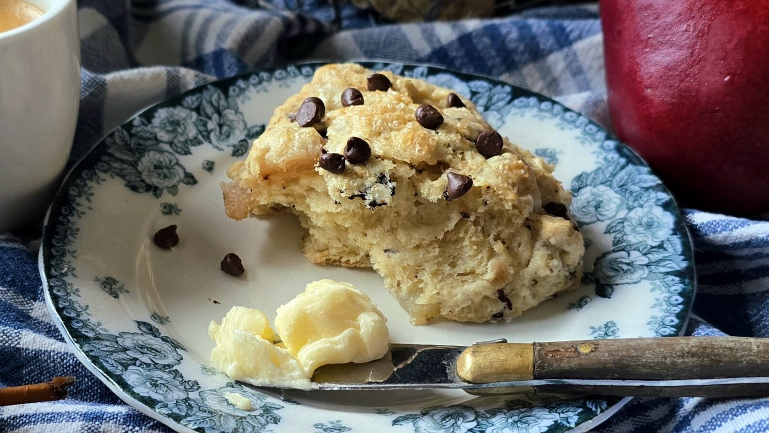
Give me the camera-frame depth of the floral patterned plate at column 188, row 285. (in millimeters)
The floral patterned plate at column 188, row 285 sits about 476 mm away.

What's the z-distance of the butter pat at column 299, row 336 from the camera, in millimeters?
Maybe 444 mm.

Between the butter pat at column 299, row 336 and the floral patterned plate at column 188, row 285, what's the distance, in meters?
My estimate is 0.046 m.

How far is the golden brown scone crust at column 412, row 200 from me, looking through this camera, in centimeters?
46.6 cm from the camera.

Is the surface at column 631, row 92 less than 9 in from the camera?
no

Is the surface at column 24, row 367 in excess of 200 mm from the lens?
yes

